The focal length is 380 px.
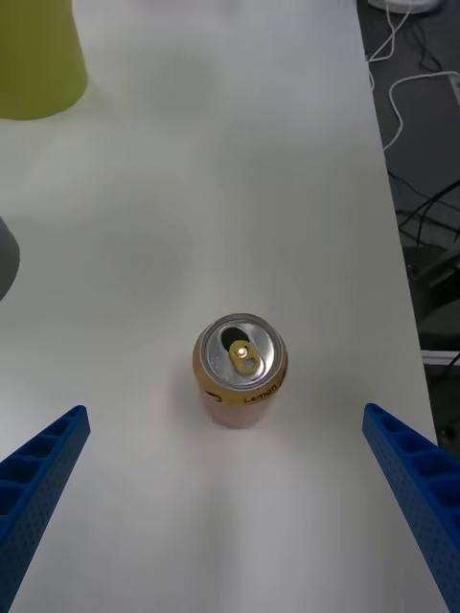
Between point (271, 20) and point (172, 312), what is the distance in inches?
23.17

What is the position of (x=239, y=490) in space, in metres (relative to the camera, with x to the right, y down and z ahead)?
(0.009, 0.157, 0.324)

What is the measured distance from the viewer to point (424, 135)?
1.66 meters

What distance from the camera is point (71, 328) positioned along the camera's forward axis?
0.39 metres

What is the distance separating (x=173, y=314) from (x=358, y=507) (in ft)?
0.81

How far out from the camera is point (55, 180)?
0.48m

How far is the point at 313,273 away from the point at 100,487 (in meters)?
0.30

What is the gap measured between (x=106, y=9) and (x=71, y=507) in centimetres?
79.6

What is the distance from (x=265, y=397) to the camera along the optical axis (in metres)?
0.25

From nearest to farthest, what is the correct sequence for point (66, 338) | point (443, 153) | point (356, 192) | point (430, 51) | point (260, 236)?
point (66, 338) → point (260, 236) → point (356, 192) → point (443, 153) → point (430, 51)

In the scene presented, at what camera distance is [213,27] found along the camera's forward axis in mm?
646

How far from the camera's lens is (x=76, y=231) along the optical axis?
17.56 inches

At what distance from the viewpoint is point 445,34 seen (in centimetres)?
199.5

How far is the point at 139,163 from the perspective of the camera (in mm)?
498

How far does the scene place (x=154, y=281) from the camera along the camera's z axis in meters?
0.42

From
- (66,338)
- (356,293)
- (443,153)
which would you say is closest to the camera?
(66,338)

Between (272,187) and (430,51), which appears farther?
(430,51)

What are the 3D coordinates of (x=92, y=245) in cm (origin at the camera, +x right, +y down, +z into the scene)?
(-15.8, -7.3, 43.7)

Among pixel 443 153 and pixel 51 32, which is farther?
pixel 443 153

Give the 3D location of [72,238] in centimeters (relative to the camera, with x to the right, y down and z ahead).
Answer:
(-18.4, -8.3, 44.2)

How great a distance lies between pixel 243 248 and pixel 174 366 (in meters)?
0.16

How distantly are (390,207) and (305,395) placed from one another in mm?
269

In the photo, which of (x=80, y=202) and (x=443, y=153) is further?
(x=443, y=153)
